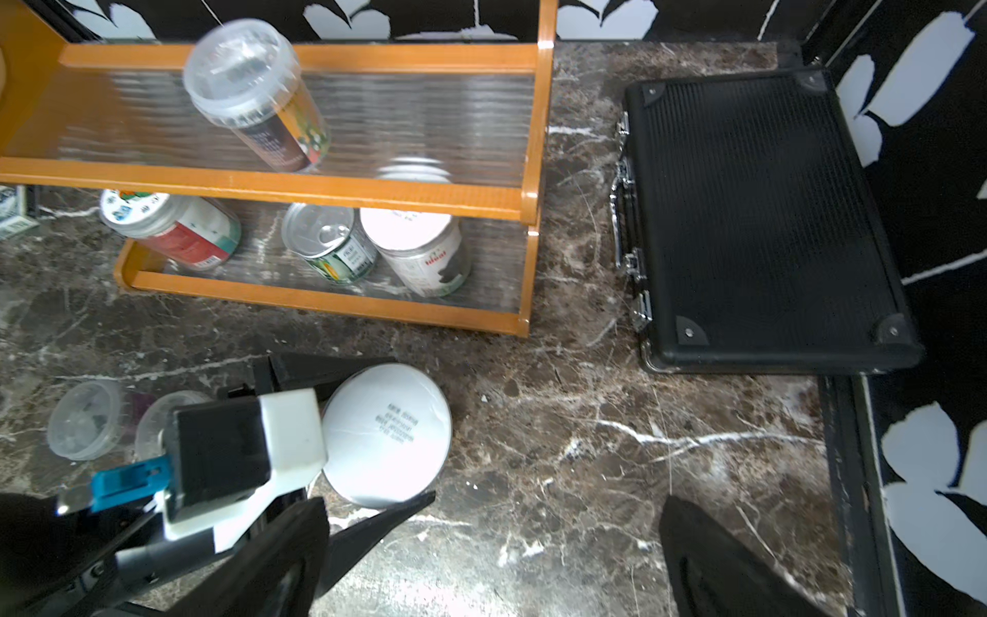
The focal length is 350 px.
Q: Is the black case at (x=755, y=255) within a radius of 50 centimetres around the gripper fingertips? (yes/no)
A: Yes
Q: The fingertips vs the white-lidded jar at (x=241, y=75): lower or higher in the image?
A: In the image, the fingertips appear lower than the white-lidded jar at (x=241, y=75).
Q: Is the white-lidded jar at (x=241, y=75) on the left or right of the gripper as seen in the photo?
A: Left, I think.
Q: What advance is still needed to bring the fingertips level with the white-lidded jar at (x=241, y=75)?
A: Still 19.9 centimetres.
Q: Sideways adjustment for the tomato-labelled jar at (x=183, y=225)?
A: 32.3 centimetres left, approximately.
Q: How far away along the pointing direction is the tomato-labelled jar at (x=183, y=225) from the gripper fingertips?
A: 29.7 centimetres forward.
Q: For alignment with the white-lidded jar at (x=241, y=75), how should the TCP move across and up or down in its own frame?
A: The gripper should go 16.1 centimetres left and 11.8 centimetres up.
